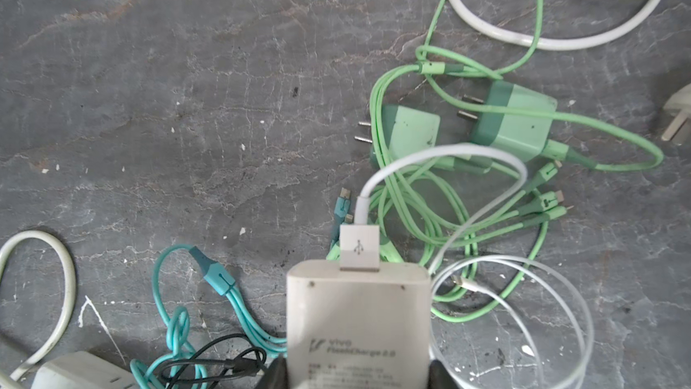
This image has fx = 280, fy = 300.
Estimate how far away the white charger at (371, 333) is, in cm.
8.4
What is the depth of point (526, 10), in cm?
22.6
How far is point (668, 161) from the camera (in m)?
0.200
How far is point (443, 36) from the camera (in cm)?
23.3
